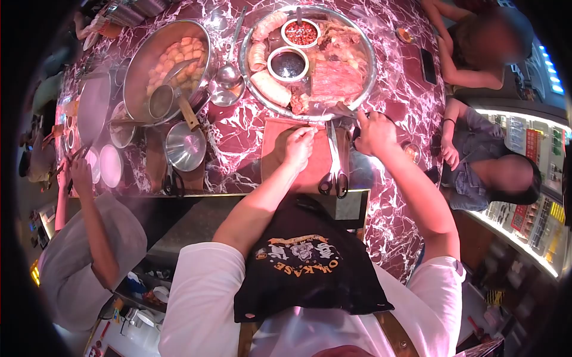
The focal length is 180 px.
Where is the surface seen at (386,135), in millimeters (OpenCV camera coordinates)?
(203, -115, 368)

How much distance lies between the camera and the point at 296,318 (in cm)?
18.6

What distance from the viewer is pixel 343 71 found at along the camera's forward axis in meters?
0.45

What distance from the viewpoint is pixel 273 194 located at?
43.1cm

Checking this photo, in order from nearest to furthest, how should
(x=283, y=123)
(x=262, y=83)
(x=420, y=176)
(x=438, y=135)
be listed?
(x=420, y=176) → (x=262, y=83) → (x=283, y=123) → (x=438, y=135)

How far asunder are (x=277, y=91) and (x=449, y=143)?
2.116ft

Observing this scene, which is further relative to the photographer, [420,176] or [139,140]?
[139,140]

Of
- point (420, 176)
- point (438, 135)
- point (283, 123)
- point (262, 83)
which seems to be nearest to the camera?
point (420, 176)

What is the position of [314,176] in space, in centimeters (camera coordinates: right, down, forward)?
(5.4, -2.9, 58.5)

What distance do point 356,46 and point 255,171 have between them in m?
0.56

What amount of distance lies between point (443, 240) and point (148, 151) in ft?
3.03

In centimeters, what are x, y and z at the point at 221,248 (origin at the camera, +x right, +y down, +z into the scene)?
(-13.1, 10.9, 28.7)

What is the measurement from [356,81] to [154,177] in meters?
0.78

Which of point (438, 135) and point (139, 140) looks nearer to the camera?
point (139, 140)

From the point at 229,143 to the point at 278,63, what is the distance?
0.30 meters

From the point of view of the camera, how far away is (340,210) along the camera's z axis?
154.9 cm

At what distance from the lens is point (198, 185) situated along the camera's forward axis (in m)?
0.54

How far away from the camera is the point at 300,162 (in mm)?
468

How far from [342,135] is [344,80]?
0.561 ft

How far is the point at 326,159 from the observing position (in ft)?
1.88

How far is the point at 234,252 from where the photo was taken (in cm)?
29.9

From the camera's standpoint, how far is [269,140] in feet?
1.77

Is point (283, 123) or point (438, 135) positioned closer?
point (283, 123)
